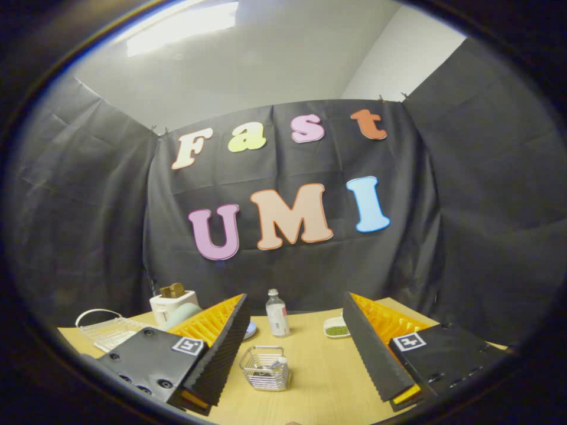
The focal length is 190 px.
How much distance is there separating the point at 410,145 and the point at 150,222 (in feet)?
5.128

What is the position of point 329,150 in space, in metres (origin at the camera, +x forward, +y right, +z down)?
(0.967, 0.238, -0.385)

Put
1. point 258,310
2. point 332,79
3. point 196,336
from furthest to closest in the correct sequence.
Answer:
point 332,79, point 258,310, point 196,336

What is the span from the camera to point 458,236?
1.999 ft

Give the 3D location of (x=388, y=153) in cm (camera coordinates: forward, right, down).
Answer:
(90.0, 56.2, -38.1)

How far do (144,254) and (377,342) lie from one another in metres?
1.217

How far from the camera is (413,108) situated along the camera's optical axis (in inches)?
33.71

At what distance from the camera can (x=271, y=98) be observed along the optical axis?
6.538 ft

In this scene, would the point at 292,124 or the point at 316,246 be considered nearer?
the point at 316,246

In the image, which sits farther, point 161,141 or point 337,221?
point 161,141

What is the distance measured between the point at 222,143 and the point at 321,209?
2.426 ft

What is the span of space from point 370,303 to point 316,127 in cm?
112.0

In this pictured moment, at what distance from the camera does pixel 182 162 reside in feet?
3.455

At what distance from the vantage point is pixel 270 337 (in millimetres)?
487

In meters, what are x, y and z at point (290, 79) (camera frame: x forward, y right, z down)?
(1.760, 0.032, -1.798)

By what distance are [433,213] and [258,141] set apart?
104.1 cm

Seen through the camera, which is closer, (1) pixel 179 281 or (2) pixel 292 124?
(1) pixel 179 281

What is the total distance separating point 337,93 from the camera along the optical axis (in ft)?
6.685

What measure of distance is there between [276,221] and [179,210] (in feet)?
1.833

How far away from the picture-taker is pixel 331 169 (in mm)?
936

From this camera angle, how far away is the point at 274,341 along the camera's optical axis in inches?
18.11

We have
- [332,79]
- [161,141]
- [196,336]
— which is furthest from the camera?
[332,79]

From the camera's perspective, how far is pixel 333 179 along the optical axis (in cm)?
92.2
